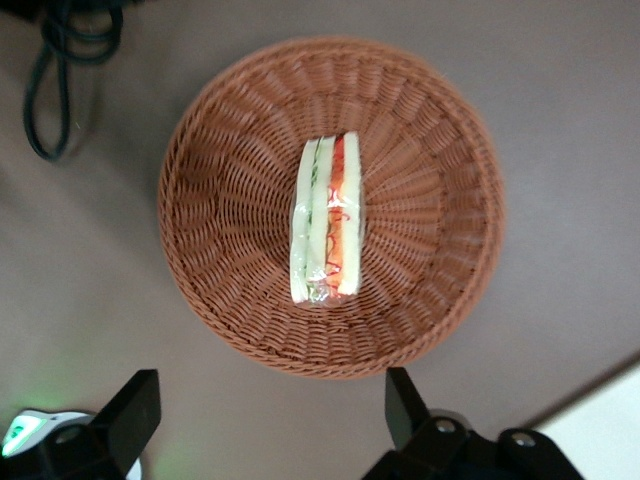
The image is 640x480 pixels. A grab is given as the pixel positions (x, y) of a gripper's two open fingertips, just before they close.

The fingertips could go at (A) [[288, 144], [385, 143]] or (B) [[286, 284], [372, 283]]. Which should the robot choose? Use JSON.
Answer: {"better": "B", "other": "slips"}

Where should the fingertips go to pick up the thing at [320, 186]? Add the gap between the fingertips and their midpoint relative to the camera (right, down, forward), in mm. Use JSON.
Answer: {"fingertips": [[281, 244], [370, 232]], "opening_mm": 68, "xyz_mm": [2, -5, 293]}

